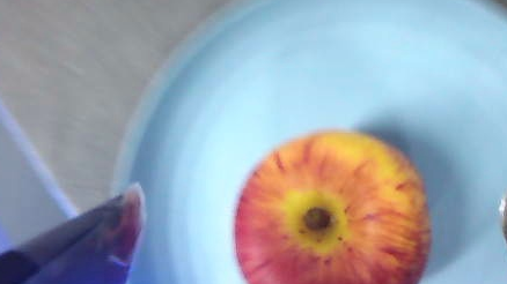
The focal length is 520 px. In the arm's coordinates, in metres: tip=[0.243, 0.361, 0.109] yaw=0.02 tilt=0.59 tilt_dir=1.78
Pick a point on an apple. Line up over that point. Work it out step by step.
Apple: pixel (333, 223)
Where the gripper would land: (336, 205)
Gap right in the image: about -0.001 m
Gap up in the image: about -0.005 m
Image right, in the arm's axes = (cos(yaw), sin(yaw)) = (cos(0.02), sin(0.02)) = (1.000, 0.020)
Image up, in the arm's axes = (-sin(yaw), cos(yaw)) = (-0.020, 1.000)
Move = gap right * image right + gap up * image up = -0.001 * (1.000, 0.020) + (-0.005) * (-0.020, 1.000) = (-0.001, -0.005) m
Target = tip + move = (0.243, 0.361) + (-0.001, -0.005) = (0.242, 0.356) m
Length of the move = sqrt((-0.001)^2 + (-0.005)^2) = 0.005 m
Already lined up (within 0.02 m)? 0.005 < 0.02, so yes
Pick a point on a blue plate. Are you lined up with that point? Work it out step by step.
Blue plate: pixel (401, 55)
Where the gripper would land: (336, 205)
Gap right in the image: about 0.023 m
Gap up in the image: about 0.066 m
Image right, in the arm's axes = (cos(yaw), sin(yaw)) = (cos(0.02), sin(0.02)) = (1.000, 0.020)
Image up, in the arm's axes = (-sin(yaw), cos(yaw)) = (-0.020, 1.000)
Move = gap right * image right + gap up * image up = 0.023 * (1.000, 0.020) + 0.066 * (-0.020, 1.000) = (0.022, 0.066) m
Target = tip + move = (0.243, 0.361) + (0.022, 0.066) = (0.265, 0.427) m
Length of the move = sqrt(0.022^2 + 0.066^2) = 0.070 m
Lined up (within 0.02 m)? 0.070 >= 0.02, so no
